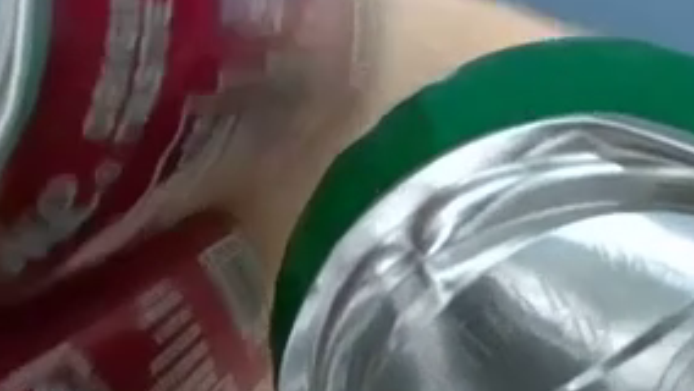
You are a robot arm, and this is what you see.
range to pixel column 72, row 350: 109 millimeters
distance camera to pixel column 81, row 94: 72 millimeters
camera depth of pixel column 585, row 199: 68 millimeters
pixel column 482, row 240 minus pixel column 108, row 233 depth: -20 millimeters
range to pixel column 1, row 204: 74 millimeters
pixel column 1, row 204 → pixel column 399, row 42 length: 111 millimeters
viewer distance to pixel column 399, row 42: 172 millimeters
